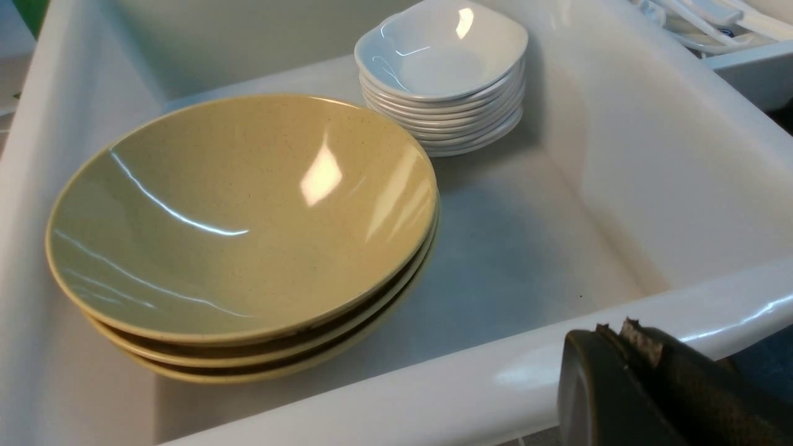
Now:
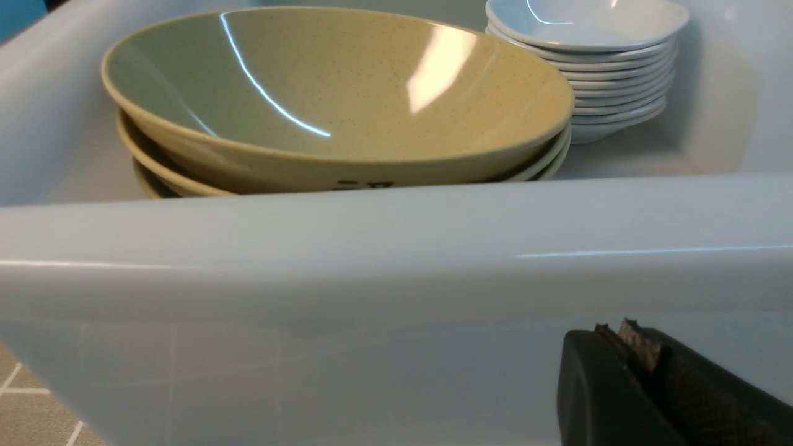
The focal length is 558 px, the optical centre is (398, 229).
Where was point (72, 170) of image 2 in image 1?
[49, 374]
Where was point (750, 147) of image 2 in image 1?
[589, 156]
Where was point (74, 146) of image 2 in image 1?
[44, 353]
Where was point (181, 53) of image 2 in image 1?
[94, 209]
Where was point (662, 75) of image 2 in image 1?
[514, 93]
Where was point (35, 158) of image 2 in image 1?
[23, 389]
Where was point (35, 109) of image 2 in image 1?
[7, 348]
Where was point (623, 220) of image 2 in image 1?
[461, 398]
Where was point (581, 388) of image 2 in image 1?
on the gripper
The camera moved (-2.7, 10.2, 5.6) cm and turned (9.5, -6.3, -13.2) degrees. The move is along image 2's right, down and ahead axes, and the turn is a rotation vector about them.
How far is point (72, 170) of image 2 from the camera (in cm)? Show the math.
Same point in image 1: (49, 374)
Lens distortion: small
With the camera's turn undone = (49, 374) rotated by (-9.5, 6.3, 13.2) degrees = (82, 387)
Parallax in y = 387 - 170 = 217 px
Pixels from centre = 387 - 229 = 158 px
Depth = (focal length * move down - pixels from centre * move ahead) / parallax = (558 * 10.2 - 158 * 5.6) / 217 = (5691.6 - 884.8) / 217 = 4806.8 / 217 = 22.2 cm
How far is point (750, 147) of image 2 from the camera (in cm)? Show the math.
Same point in image 1: (589, 156)
Lens distortion: small
With the camera's turn undone = (589, 156) rotated by (-9.5, 6.3, 13.2) degrees = (661, 302)
Parallax in y = 302 - 147 = 155 px
Pixels from centre = 302 - 229 = 73 px
Depth = (focal length * move down - pixels from centre * move ahead) / parallax = (558 * 10.2 - 73 * 5.6) / 155 = (5691.6 - 408.8) / 155 = 5282.8 / 155 = 34.1 cm
